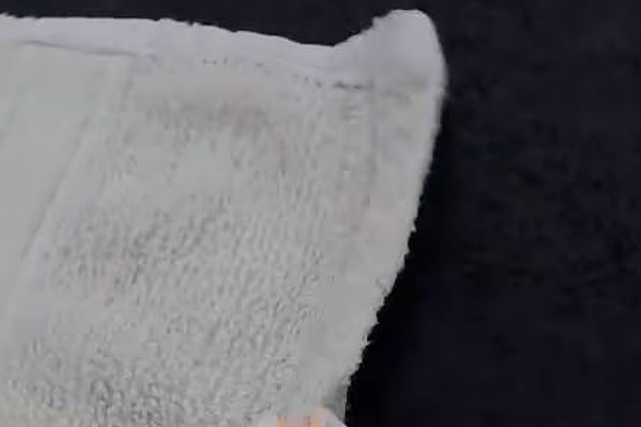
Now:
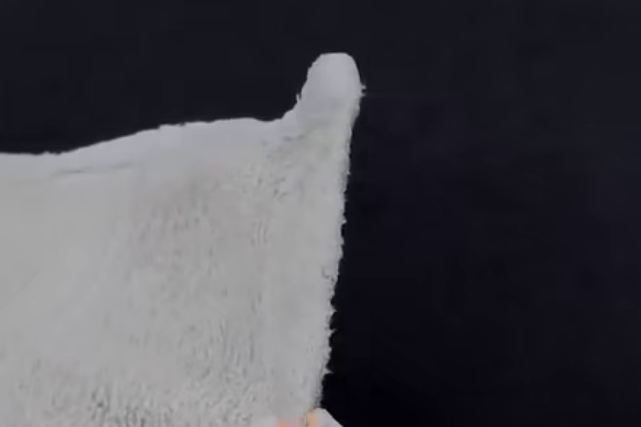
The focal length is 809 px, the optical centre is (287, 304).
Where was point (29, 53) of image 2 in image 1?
out of view
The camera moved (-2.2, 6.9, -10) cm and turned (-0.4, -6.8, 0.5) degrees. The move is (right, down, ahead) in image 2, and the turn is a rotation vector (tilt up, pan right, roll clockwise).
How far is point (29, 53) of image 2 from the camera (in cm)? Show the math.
In image 1: out of view, so can't triangulate
Depth by eye: about 28.8 cm
